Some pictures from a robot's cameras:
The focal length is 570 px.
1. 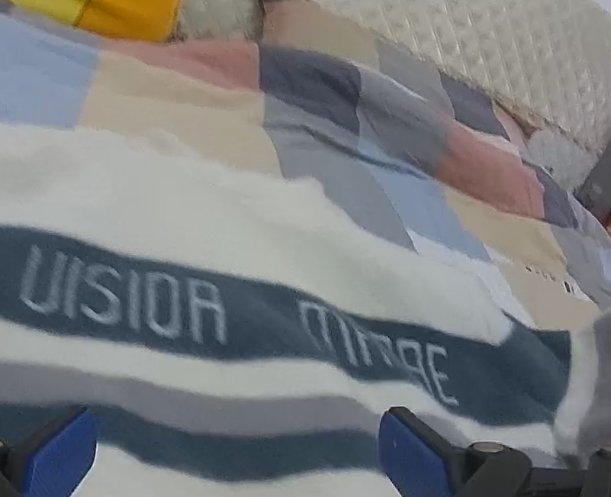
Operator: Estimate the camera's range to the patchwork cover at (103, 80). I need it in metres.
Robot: around 0.697 meters
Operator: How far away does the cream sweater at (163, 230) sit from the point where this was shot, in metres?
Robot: around 0.425 meters
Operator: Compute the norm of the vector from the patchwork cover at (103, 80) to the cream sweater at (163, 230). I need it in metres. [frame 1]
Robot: around 0.377 meters
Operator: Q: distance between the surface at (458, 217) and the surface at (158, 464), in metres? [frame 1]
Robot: around 0.722 meters
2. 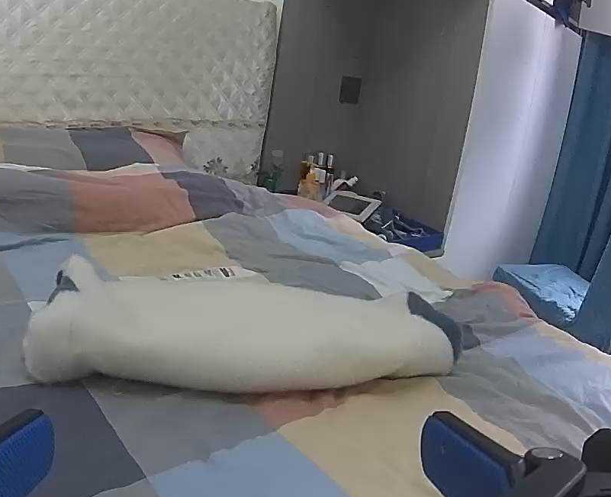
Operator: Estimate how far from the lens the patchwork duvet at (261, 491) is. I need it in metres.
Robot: around 0.485 meters
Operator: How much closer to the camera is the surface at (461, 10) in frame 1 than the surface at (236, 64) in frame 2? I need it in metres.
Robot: 0.364 meters
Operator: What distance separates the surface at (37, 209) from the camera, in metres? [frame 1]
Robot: around 0.379 meters
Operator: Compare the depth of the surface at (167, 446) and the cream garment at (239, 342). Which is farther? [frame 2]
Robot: the cream garment at (239, 342)
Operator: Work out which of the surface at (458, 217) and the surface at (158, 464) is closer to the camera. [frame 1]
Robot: the surface at (158, 464)
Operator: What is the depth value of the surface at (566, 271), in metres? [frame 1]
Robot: around 0.923 meters
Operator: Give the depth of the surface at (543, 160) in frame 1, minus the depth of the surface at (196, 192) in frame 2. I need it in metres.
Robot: 0.239 meters
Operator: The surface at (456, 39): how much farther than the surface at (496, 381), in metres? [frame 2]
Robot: around 0.908 meters
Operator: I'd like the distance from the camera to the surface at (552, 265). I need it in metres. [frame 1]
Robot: around 0.910 meters
